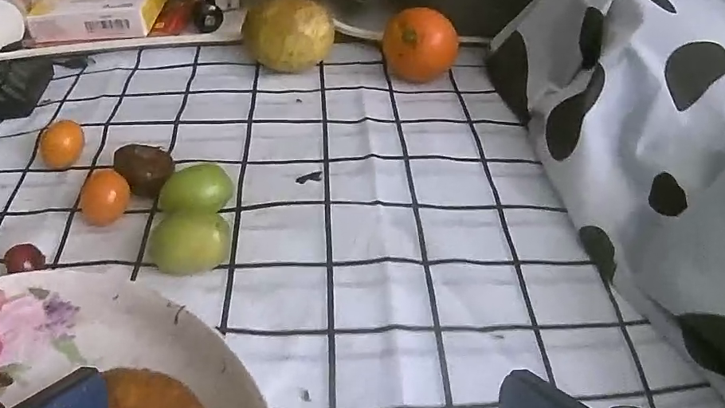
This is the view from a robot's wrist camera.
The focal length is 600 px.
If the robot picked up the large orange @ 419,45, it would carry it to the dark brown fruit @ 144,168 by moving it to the left in the frame.
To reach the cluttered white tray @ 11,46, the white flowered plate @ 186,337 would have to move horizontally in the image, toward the left.
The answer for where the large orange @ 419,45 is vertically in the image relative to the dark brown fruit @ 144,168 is up.
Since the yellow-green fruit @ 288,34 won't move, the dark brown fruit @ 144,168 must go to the right in the image to meet it.
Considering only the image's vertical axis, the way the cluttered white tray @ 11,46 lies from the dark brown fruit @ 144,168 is up.
